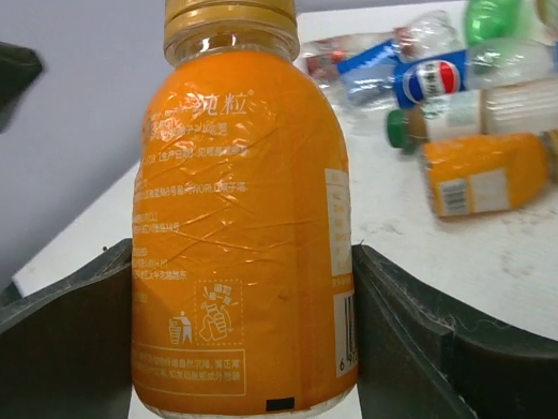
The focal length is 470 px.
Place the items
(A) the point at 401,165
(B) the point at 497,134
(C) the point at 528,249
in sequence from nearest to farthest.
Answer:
(C) the point at 528,249
(B) the point at 497,134
(A) the point at 401,165

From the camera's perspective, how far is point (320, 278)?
0.110 metres

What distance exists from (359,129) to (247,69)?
458 millimetres

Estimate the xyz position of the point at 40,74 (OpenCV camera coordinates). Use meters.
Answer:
(-0.126, -0.071, 0.235)

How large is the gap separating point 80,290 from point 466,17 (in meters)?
0.575

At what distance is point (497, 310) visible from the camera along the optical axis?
1.098ft

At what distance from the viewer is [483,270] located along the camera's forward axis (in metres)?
0.361

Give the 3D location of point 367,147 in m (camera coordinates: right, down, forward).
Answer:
(0.099, -0.070, 0.526)

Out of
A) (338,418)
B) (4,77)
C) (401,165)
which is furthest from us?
(401,165)

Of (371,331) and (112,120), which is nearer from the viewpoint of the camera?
(371,331)

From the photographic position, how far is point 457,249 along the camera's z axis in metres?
0.384

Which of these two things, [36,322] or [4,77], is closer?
[36,322]

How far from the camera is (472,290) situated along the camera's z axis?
1.157 ft

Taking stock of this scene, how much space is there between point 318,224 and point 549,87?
37.0 centimetres

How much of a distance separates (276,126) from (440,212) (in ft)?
1.019

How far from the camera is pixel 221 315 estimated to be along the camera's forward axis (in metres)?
0.102

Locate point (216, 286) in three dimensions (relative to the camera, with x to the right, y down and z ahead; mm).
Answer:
(-14, 17, 103)

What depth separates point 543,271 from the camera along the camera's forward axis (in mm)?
340

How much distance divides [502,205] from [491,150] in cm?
4.6

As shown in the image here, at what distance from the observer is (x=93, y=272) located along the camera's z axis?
0.110 m

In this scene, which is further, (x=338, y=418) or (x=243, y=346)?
(x=338, y=418)

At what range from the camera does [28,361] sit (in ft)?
0.223

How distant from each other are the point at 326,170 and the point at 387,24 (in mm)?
675
